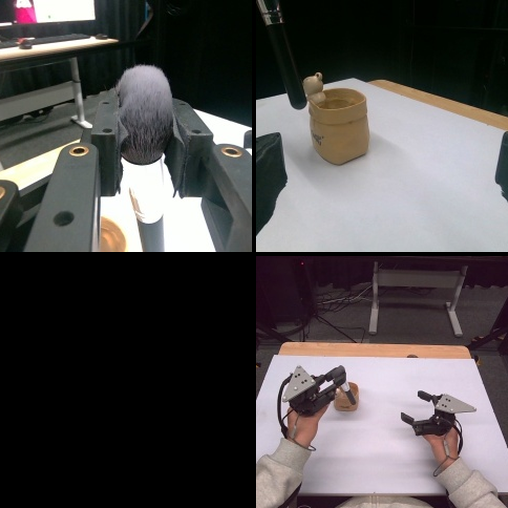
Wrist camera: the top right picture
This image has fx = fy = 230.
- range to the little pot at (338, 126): 0.27 meters.
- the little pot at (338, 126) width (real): 0.07 meters.
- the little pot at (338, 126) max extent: 0.11 meters.
